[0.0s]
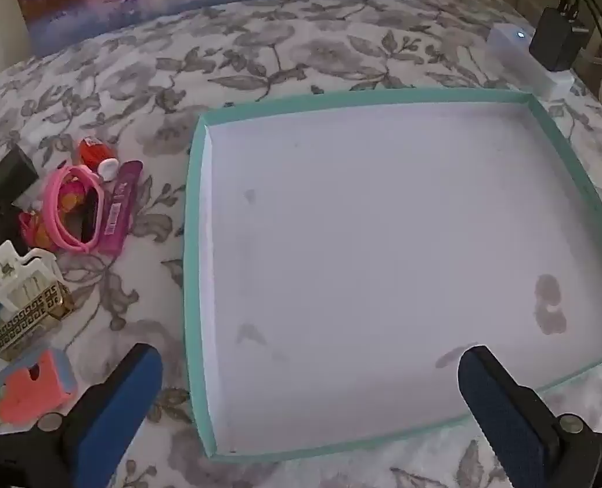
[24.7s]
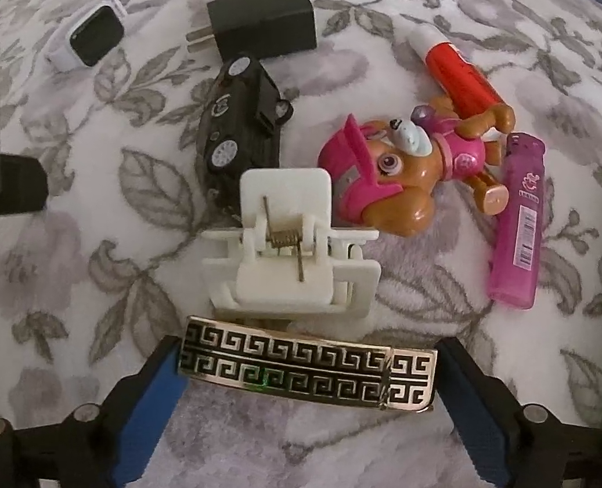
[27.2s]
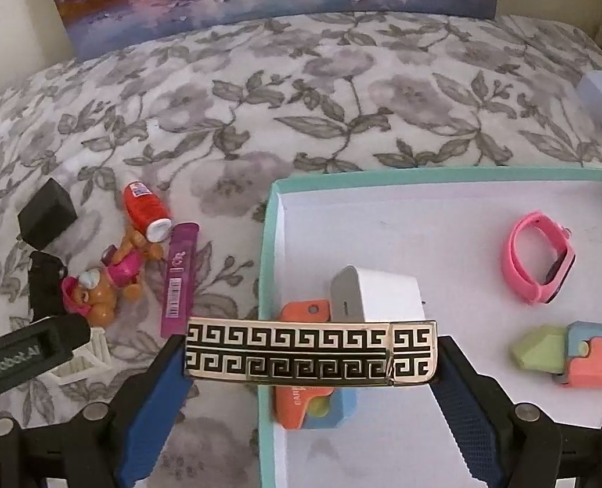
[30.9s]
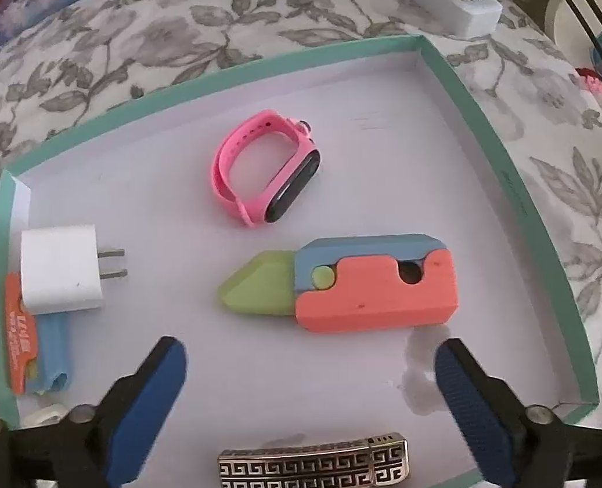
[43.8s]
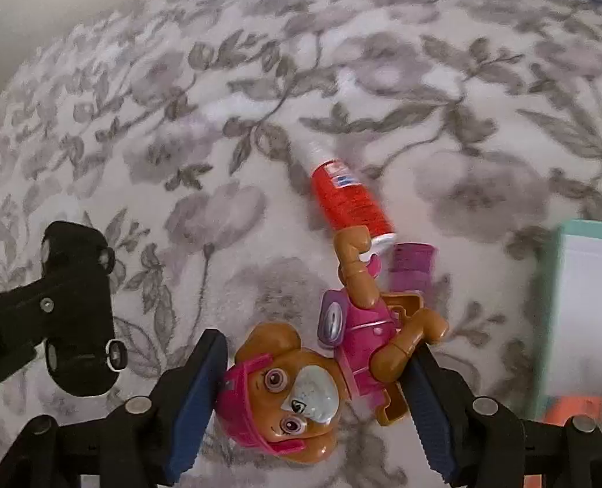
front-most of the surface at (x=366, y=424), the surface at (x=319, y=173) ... surface at (x=366, y=424)
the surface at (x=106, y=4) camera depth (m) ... 0.45
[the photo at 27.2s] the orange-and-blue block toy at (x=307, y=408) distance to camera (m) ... 0.17
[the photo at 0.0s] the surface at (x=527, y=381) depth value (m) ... 0.18
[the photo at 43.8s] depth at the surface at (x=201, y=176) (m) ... 0.23
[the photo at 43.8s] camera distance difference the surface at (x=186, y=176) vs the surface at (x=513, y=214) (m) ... 0.07
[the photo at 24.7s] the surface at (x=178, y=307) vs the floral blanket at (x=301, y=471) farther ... surface at (x=178, y=307)
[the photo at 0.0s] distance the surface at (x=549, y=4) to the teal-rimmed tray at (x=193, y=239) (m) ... 0.68
